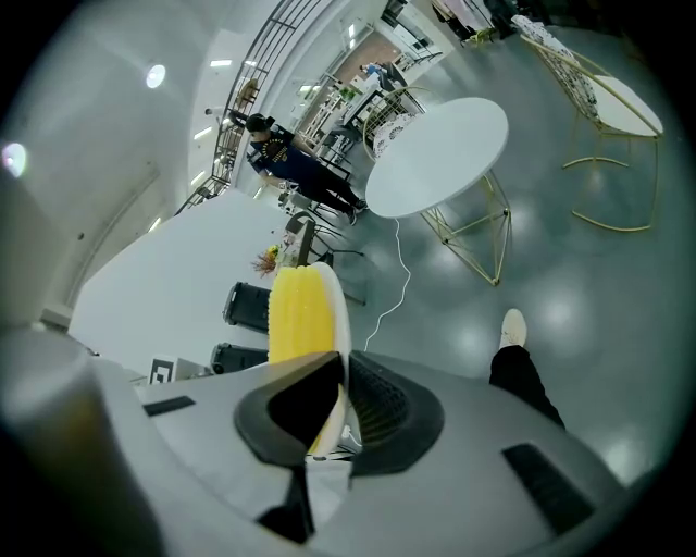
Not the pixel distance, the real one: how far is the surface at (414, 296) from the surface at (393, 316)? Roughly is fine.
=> I get 0.2 metres.
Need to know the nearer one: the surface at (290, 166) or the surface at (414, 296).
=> The surface at (414, 296) is closer.
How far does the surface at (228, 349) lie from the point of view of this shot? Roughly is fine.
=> About 1.7 metres.
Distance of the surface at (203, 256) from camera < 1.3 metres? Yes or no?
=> No
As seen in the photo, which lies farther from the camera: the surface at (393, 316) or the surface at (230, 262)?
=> The surface at (230, 262) is deeper.
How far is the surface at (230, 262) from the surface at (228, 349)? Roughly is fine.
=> approx 1.5 metres
